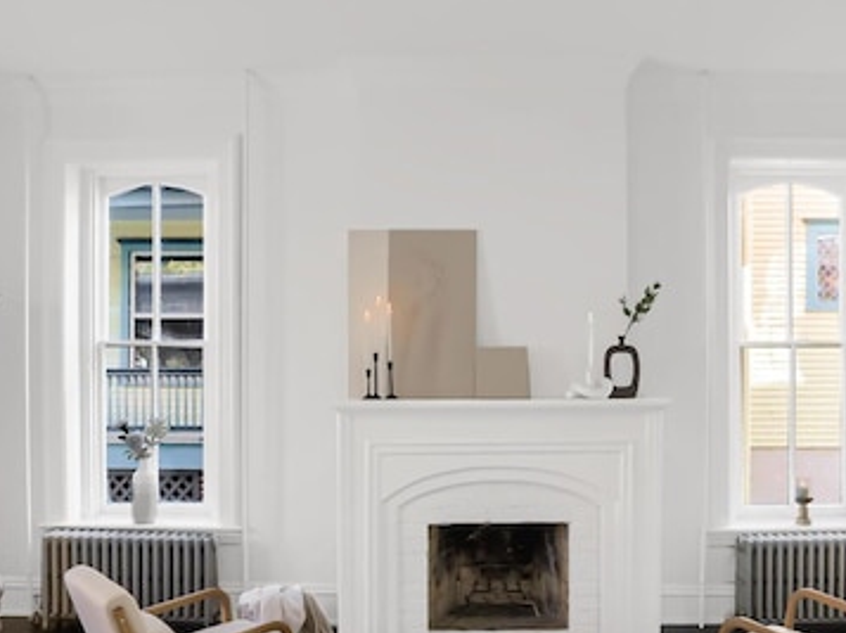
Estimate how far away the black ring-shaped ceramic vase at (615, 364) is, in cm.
484.0
